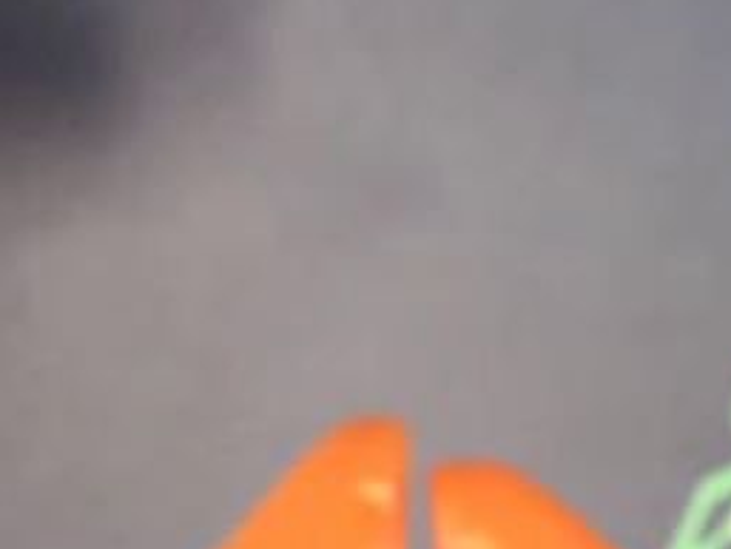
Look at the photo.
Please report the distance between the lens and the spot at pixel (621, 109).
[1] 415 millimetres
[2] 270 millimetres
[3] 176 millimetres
3
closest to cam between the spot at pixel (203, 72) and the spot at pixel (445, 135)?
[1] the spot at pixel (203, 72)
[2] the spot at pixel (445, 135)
1
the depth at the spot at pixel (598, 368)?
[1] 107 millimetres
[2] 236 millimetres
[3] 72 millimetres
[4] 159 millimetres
2
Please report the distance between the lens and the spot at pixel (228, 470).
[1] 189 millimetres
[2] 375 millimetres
1
